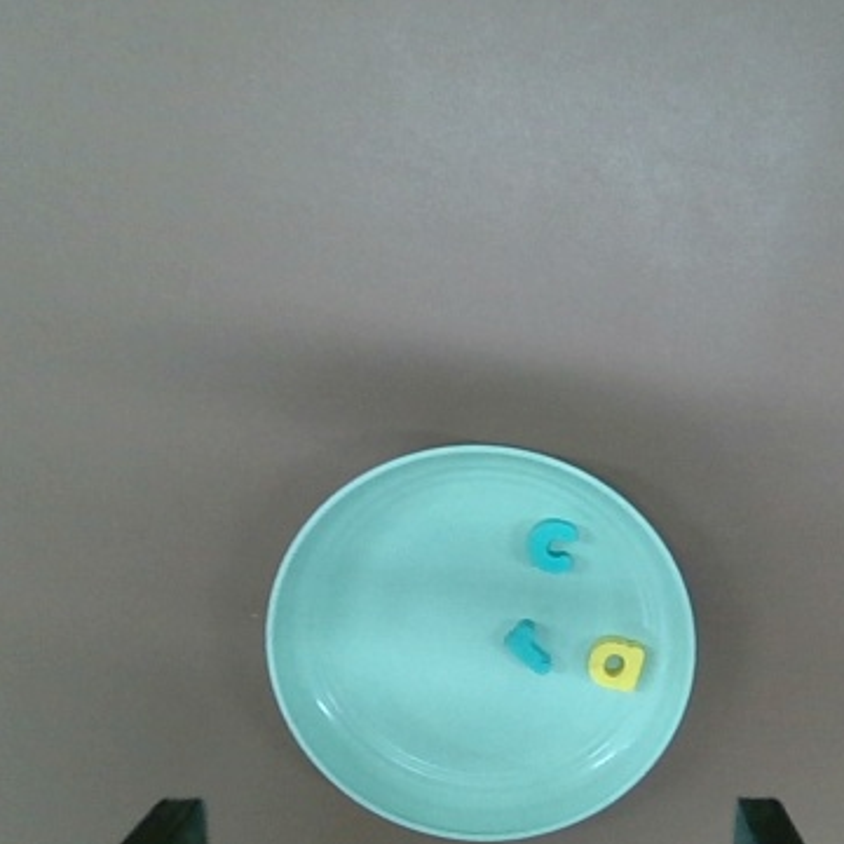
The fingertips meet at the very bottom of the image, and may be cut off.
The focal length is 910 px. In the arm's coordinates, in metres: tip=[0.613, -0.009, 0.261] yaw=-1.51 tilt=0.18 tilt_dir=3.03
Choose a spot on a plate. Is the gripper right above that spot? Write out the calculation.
Plate: pixel (484, 620)
Where the gripper would land: (524, 468)
Gap right in the picture ≈ -0.022 m
Gap up in the picture ≈ -0.079 m
Picture right, in the arm's axes = (cos(yaw), sin(yaw)) = (cos(-1.51), sin(-1.51)) = (0.061, -0.998)
Picture up, in the arm's axes = (-sin(yaw), cos(yaw)) = (0.998, 0.061)
Move = gap right · picture right + gap up · picture up = -0.022 · (0.061, -0.998) + (-0.079) · (0.998, 0.061) = (-0.080, 0.017) m
Target = tip + move = (0.613, -0.009) + (-0.080, 0.017) = (0.533, 0.008) m
Distance to move = √((-0.080)² + 0.017²) = 0.082 m
Lined up (within 0.02 m)? 0.082 ≥ 0.02, so no
